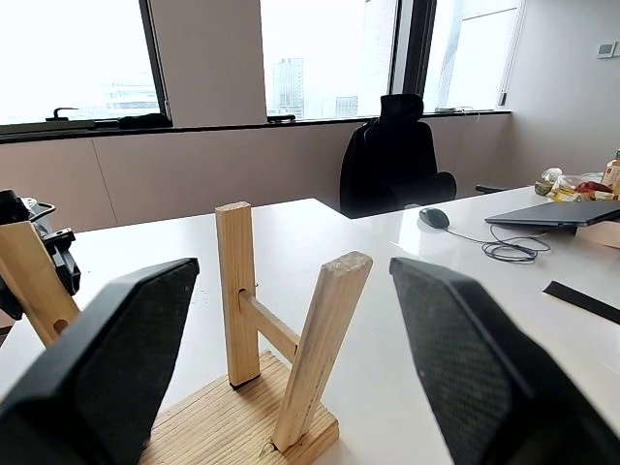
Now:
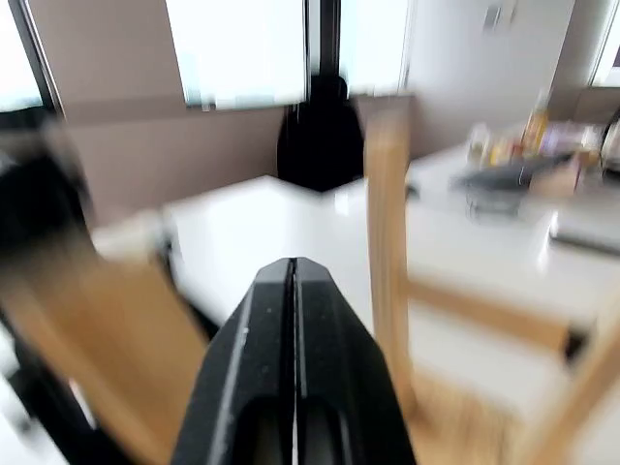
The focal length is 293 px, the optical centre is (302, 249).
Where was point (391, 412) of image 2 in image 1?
on the gripper
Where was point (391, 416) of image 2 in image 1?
on the gripper
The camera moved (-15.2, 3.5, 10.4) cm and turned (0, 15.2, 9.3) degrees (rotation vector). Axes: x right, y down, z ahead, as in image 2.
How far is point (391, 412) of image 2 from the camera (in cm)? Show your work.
Match in image 1: it moves with the camera, so can't triangulate
Depth by eye ≈ 5.5 cm
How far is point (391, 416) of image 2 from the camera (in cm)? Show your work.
Match in image 1: it moves with the camera, so can't triangulate
Depth by eye ≈ 5.4 cm
